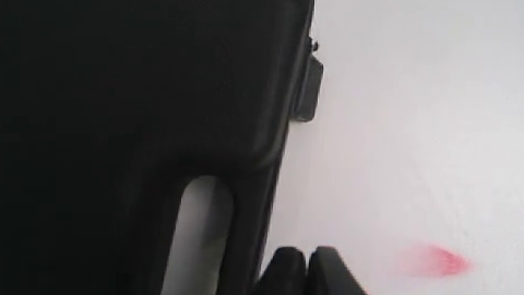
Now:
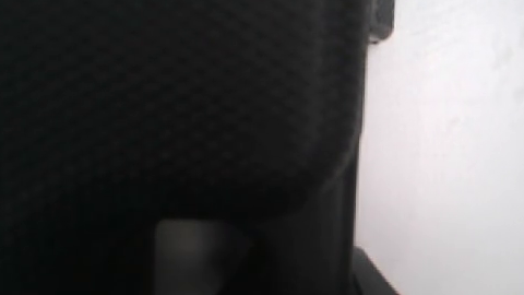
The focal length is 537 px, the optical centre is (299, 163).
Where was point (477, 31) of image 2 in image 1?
out of view
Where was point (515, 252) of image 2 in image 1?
out of view
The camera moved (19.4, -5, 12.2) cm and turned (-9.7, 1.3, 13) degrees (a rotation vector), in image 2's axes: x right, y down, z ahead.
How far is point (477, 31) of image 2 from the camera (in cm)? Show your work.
Match in image 1: out of view, so can't triangulate
Depth ≈ 12.1 cm
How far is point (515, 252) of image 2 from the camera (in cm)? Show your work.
Match in image 1: out of view, so can't triangulate
Depth ≈ 12.8 cm
